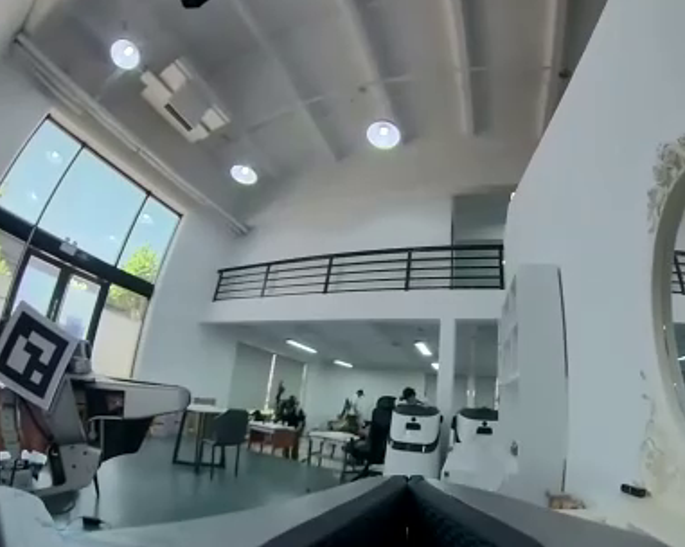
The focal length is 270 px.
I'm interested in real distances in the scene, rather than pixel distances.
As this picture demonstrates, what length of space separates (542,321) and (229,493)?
3103 millimetres

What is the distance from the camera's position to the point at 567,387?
3.080 feet

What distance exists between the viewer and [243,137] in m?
5.858

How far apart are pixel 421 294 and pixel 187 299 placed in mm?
4914

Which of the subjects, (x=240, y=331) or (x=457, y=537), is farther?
(x=240, y=331)

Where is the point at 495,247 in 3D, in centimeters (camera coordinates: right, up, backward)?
(242.9, 51.9, -398.7)

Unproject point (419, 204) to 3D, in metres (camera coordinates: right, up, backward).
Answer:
(1.414, 1.353, -5.061)

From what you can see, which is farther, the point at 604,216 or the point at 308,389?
the point at 308,389

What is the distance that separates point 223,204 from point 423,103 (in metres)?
4.806

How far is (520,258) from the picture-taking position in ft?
7.919

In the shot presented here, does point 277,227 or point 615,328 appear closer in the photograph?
point 615,328

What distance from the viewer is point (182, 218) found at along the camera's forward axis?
20.040ft

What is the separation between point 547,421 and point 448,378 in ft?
8.210

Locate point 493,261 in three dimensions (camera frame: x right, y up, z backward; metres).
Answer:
(2.366, 0.274, -3.913)

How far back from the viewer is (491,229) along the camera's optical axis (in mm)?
4491

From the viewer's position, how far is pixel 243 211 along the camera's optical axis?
278.60 inches

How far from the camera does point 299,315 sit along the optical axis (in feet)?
15.776

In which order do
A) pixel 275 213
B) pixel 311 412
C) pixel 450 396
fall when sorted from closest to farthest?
1. pixel 450 396
2. pixel 311 412
3. pixel 275 213

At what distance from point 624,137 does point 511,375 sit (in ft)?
4.521

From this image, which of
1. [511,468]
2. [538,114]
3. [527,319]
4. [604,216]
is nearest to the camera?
[604,216]

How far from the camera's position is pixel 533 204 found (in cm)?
186.1

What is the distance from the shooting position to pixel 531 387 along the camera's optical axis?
3.358 feet

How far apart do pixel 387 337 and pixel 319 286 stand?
152.8cm
